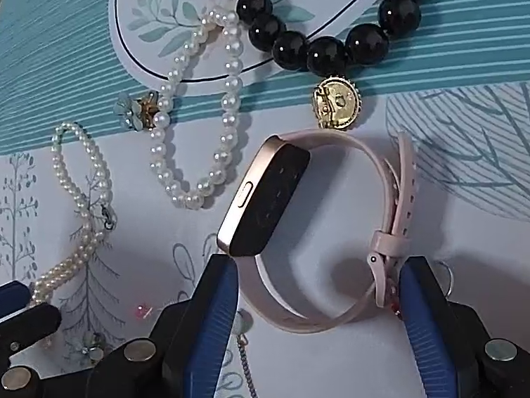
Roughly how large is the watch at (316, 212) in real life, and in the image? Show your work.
True size ≈ 7.0 cm
Edge pixels: (309, 332), (321, 129)
Size in the image = √((321 − 309)² + (332 − 129)²) = 203 px
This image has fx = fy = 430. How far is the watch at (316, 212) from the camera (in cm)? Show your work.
Depth = focal length × true size ÷ size in the image = 430 × 7.0 ÷ 203 = 14.8 cm
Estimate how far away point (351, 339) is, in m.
0.138
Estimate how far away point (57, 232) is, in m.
0.222
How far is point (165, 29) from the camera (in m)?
0.209
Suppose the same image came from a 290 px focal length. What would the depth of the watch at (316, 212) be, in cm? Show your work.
Depth = focal length × true size ÷ size in the image = 290 × 7.0 ÷ 203 = 10.0 cm
